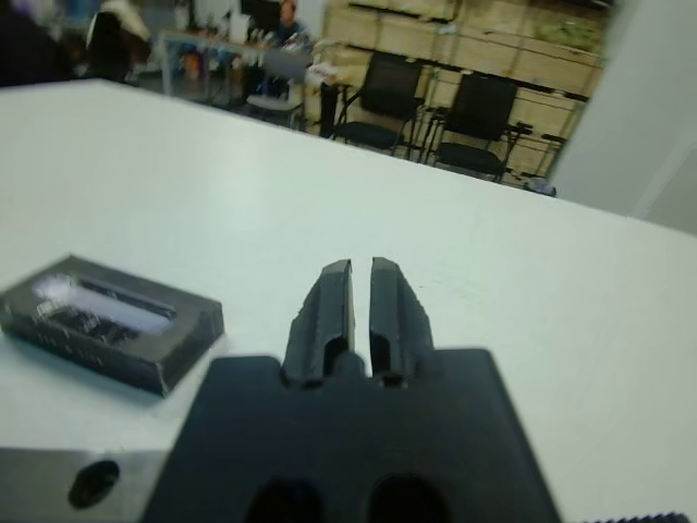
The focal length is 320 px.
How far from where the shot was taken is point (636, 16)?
7.398 ft

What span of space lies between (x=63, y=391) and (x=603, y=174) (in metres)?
3.485

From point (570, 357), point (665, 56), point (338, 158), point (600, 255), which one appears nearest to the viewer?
point (570, 357)

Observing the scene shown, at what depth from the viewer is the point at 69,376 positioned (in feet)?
0.568

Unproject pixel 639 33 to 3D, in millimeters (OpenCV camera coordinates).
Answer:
(2079, -1828, 2284)

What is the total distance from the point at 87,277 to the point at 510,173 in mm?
3450

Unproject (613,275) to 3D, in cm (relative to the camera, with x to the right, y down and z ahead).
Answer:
(30.5, -0.6, 38.6)

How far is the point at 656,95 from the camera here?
233.5cm

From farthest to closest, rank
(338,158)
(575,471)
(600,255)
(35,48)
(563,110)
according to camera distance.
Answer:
(563,110), (35,48), (338,158), (600,255), (575,471)

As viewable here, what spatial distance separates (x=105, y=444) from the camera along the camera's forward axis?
149 mm

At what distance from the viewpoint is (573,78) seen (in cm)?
265.5

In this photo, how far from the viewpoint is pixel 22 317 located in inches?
6.71

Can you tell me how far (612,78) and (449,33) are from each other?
1365 millimetres

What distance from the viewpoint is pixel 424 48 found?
127.10 inches

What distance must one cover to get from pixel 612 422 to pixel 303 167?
486 mm

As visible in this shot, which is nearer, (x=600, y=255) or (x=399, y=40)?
(x=600, y=255)

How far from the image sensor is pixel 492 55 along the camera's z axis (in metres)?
2.740

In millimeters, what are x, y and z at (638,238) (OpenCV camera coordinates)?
(443, -66, 508)

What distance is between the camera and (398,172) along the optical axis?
0.578m

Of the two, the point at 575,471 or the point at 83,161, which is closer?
the point at 575,471

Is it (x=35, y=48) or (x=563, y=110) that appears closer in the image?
(x=35, y=48)

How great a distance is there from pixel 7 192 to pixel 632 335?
0.623m

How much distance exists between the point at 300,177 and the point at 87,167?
0.260 meters
